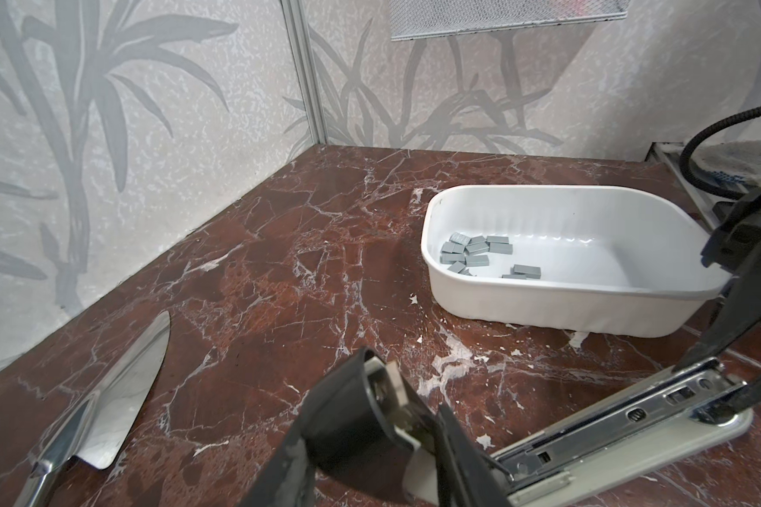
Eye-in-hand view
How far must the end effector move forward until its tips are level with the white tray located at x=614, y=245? Still 245 mm.
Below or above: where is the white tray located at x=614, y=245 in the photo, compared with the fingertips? In the photo, the white tray located at x=614, y=245 is above the fingertips.
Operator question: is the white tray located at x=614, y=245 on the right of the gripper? Yes
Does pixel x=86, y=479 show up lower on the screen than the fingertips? Yes.
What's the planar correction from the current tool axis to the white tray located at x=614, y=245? The gripper should go 283 mm right and 52 mm down.
